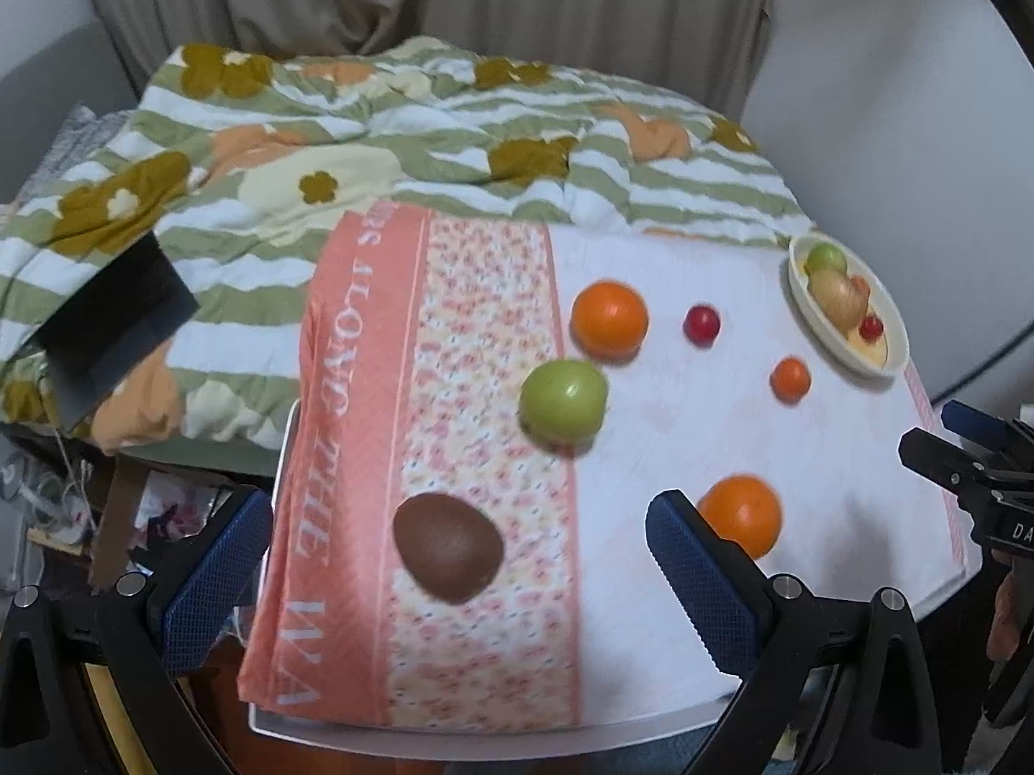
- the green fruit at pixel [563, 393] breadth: 5.2 cm.
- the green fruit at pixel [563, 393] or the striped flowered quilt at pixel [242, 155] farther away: The striped flowered quilt.
